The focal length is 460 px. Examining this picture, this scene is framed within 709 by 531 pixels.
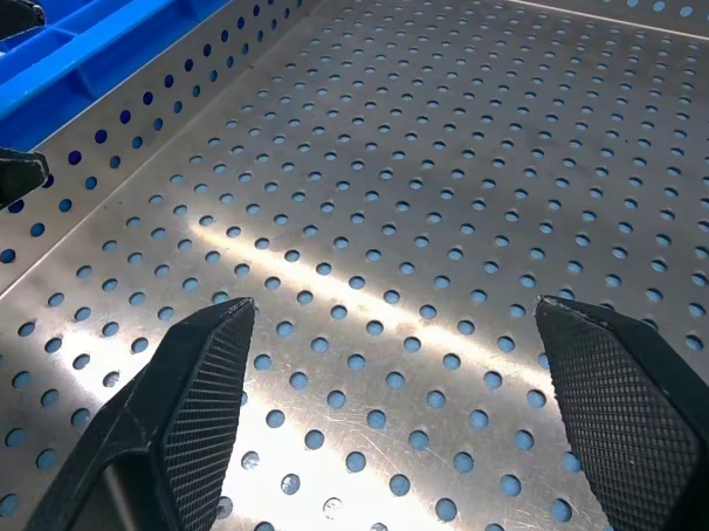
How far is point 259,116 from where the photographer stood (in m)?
0.262

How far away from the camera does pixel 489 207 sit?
22.4 cm

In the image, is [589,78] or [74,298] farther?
[589,78]

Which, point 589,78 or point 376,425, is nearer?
point 376,425

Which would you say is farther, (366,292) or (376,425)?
(366,292)

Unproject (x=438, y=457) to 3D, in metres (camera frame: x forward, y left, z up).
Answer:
(0.159, -0.029, -0.066)

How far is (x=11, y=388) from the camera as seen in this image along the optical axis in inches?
6.75

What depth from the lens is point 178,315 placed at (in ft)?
0.623

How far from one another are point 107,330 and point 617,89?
11.96 inches

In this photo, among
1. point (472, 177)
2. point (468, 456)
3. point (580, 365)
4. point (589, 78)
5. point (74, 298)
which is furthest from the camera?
point (589, 78)

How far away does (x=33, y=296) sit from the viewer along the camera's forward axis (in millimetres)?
195

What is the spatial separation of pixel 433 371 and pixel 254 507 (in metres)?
0.078

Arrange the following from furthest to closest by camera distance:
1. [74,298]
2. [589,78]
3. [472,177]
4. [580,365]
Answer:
[589,78] → [472,177] → [74,298] → [580,365]

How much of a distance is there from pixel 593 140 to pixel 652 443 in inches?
8.86

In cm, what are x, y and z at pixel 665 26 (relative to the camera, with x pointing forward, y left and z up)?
(31.0, -20.8, 16.1)

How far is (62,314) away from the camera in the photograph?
7.48 inches

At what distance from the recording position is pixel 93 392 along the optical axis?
17.1 cm

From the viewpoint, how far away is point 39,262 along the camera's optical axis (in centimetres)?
20.4

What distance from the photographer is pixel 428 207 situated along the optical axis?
0.734 ft

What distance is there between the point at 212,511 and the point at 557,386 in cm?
6.9

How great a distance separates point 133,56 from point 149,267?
10.1cm

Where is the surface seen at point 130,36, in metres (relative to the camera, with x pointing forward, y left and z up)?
(0.206, 0.103, 0.105)

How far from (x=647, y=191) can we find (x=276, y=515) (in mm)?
223
